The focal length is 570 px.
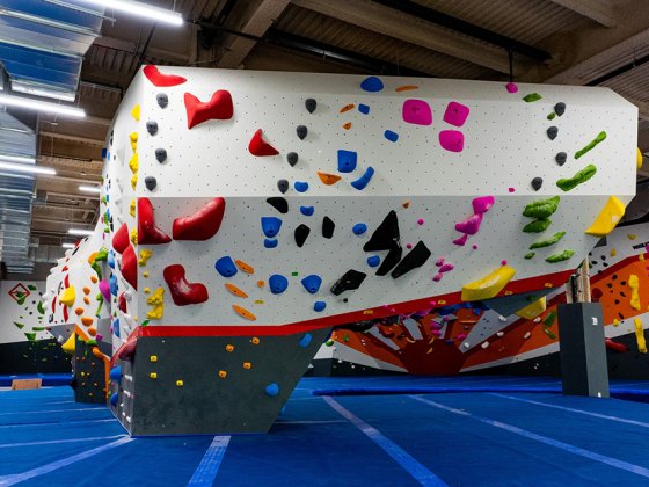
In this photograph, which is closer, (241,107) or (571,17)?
(241,107)

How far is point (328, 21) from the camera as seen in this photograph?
22.3 ft

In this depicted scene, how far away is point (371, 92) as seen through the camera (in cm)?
490

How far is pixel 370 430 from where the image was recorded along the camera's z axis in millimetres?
4932

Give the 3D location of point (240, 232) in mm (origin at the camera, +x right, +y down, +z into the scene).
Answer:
(-692, -91, 4699)

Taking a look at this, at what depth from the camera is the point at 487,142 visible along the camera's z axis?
200 inches

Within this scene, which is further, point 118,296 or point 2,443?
point 118,296

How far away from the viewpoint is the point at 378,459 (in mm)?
3711

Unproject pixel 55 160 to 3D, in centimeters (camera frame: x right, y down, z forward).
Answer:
(-494, -152, 1045)

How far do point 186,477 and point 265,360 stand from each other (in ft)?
5.41

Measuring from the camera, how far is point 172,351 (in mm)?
4692

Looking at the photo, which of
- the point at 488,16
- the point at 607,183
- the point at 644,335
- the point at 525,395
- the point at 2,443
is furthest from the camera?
the point at 644,335

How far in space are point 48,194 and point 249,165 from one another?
10.5 metres

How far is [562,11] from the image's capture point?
21.8 ft

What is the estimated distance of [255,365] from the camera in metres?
4.82

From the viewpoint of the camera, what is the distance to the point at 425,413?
6171mm

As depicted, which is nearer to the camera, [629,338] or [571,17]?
[571,17]

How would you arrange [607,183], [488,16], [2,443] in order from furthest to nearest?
[488,16]
[607,183]
[2,443]

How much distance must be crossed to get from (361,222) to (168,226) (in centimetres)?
159

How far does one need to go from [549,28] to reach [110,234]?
5.67m

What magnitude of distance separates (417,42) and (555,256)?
3001 mm

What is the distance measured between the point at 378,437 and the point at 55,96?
491cm

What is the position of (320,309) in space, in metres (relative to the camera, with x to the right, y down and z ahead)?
(-0.04, 0.57, 4.93)
